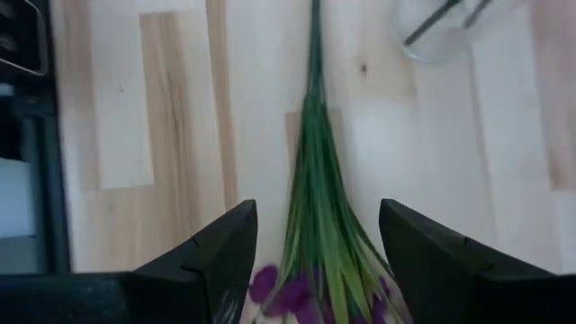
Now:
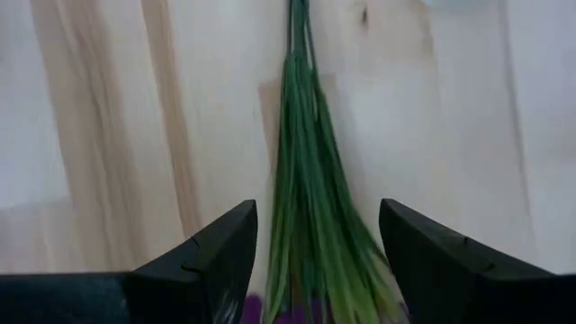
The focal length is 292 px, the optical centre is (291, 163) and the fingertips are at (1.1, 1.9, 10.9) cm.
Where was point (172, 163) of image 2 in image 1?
[222, 167]
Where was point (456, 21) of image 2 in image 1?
[435, 72]
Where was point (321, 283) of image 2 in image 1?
[320, 255]
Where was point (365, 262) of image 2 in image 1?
[353, 241]
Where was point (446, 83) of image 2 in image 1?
[426, 117]
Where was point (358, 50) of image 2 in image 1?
[359, 90]
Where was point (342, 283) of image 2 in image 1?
[335, 255]
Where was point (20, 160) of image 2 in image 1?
[124, 158]
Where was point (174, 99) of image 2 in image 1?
[227, 124]
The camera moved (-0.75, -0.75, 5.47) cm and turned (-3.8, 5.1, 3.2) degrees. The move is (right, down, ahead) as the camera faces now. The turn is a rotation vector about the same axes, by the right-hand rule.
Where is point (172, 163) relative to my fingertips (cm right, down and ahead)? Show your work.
In image 1: (222, 167)
Lens distortion: small
Corrected for the turn = (222, 167) rotated by (3.8, -5.1, -3.2) degrees = (194, 152)
Parallax in x = 194 - 172 = 22 px
Pixels from centre = 194 - 291 = -97 px
Depth = (focal length * move right - pixels from centre * move ahead) / parallax = (292 * (-0.75) - (-97) * 5.47) / 22 = (-219 - (-530.59)) / 22 = 311.59 / 22 = 14.2 cm
Right of the camera = (x - centre x) * depth / focal length = (172 - 291) * 14.2 / 292 = -5.8 cm
Down from the camera = (y - centre y) * depth / focal length = (163 - 163) * 14.2 / 292 = 0.0 cm
From the fingertips = (right, down, depth) - fingertips = (-5.8, 0.0, 14.2) - (1.1, 1.9, 10.9) = (-6.9, -1.9, 3.3) cm
Between the fingers? no
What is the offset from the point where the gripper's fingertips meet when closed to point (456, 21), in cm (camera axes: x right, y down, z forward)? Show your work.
In image 1: (435, 72)
Lens distortion: small
Corrected for the turn = (435, 72) rotated by (3.8, -5.1, -3.2) degrees = (401, 47)
Parallax in x = 401 - 456 = -55 px
Pixels from centre = 401 - 291 = 110 px
Depth = (focal length * move right - pixels from centre * move ahead) / parallax = (292 * (-0.75) - 110 * 5.47) / (-55) = (-219 - 601.7) / (-55) = -820.7 / (-55) = 14.9 cm
Right of the camera ~ 8.5 cm
Down from the camera ~ -7.4 cm
From the fingertips = (right, down, depth) - fingertips = (8.5, -7.4, 14.9) - (1.1, 1.9, 10.9) = (7.4, -9.3, 4.0) cm
Between the fingers? no
